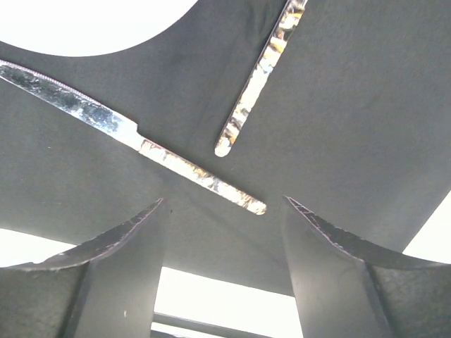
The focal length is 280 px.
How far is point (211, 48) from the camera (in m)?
0.185
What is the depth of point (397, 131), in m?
0.224
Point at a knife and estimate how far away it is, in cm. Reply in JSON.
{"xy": [46, 88], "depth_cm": 18.4}
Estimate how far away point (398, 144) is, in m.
0.228
